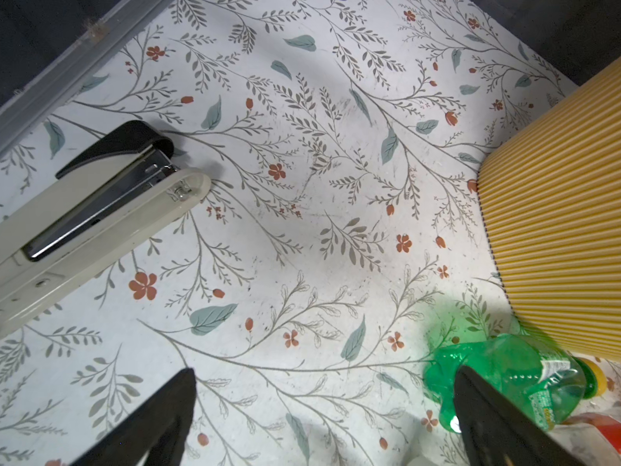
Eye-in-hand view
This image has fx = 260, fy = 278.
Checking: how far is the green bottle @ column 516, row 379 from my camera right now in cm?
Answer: 17.8 cm
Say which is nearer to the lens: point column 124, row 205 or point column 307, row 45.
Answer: point column 124, row 205
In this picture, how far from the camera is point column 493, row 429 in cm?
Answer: 7.0 cm
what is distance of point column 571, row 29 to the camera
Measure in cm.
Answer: 32.0 cm
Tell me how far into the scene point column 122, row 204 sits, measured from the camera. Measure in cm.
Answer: 17.4 cm
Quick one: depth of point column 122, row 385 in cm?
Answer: 17.5 cm
